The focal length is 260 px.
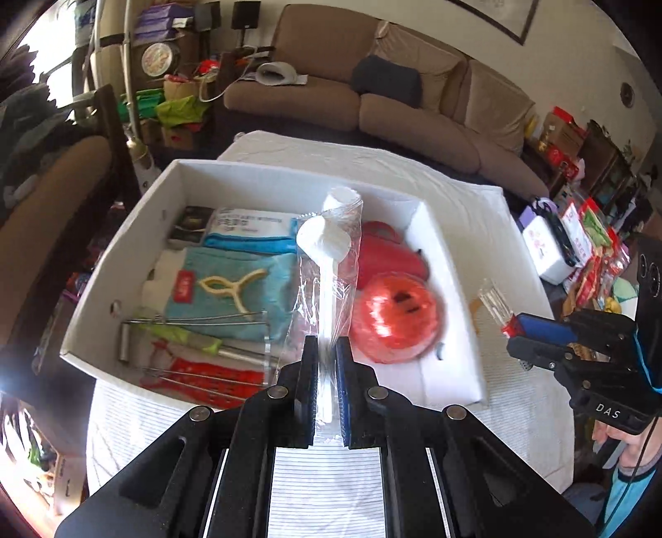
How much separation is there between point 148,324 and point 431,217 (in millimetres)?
402

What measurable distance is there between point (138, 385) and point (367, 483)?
0.923 ft

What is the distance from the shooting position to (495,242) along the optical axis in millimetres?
536

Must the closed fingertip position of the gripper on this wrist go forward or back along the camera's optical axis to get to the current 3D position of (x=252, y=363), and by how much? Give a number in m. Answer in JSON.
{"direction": "forward", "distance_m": 0.133}

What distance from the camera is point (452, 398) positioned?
0.223 metres

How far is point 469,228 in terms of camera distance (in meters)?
0.537

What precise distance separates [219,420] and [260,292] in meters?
0.246

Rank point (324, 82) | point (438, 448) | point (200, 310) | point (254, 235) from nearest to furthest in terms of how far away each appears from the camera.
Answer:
point (438, 448), point (200, 310), point (254, 235), point (324, 82)

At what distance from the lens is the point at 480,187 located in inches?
26.07

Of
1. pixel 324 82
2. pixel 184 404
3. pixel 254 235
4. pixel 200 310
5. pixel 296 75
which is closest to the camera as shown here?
pixel 184 404

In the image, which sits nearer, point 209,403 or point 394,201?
point 209,403

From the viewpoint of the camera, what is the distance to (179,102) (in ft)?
2.987

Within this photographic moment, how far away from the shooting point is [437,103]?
118.5 cm

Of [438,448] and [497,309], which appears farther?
[497,309]

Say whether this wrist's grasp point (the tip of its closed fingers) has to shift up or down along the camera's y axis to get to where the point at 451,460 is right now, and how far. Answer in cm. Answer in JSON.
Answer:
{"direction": "down", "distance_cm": 1.9}

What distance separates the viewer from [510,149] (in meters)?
1.250

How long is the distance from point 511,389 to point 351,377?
15.97 inches

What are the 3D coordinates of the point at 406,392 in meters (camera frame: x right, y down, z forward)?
(0.100, 0.146, 0.280)

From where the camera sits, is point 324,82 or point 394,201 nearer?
point 394,201

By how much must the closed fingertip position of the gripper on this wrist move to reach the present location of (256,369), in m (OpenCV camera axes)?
(-0.076, 0.070, 0.130)

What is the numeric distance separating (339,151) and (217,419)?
64.9 centimetres

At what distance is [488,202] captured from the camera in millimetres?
645

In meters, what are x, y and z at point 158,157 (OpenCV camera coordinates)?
(-0.952, -0.669, 1.113)

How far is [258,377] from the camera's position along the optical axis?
25.4 cm

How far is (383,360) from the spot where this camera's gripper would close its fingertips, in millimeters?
164

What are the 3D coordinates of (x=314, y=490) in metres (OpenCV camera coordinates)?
(-0.012, 0.231, 0.201)

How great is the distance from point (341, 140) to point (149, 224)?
98.0cm
